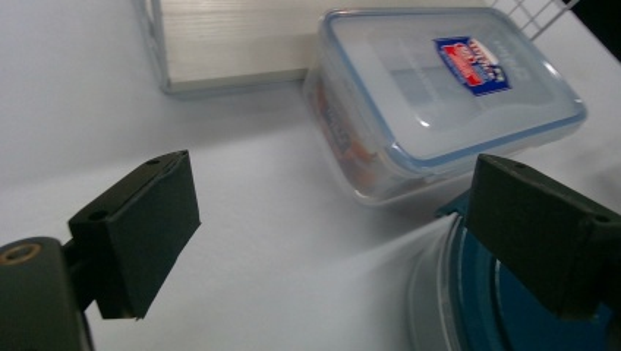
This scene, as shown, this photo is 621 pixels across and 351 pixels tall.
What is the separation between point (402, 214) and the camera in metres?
0.228

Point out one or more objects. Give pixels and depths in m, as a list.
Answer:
- box (445,95): 0.191 m

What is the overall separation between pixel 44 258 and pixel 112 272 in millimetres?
12

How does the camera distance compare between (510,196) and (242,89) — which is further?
(242,89)

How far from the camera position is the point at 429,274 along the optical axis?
0.176 m

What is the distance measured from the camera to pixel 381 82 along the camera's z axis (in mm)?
181

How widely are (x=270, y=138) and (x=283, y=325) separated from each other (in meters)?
0.120

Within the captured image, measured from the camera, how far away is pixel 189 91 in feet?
0.723

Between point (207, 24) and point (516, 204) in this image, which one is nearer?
point (516, 204)

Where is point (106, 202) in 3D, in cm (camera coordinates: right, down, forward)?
(-4.4, 0.6, 6.8)

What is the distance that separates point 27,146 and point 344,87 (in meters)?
0.179

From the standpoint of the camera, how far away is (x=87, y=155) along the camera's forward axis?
17.9cm

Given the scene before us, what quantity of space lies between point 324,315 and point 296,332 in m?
0.019

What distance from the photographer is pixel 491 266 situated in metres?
0.144

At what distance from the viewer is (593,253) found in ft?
0.211

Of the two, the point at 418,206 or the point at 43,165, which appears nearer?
the point at 43,165

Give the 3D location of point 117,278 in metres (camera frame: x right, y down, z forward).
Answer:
(-0.040, 0.022, 0.065)

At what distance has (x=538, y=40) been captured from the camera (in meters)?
0.427
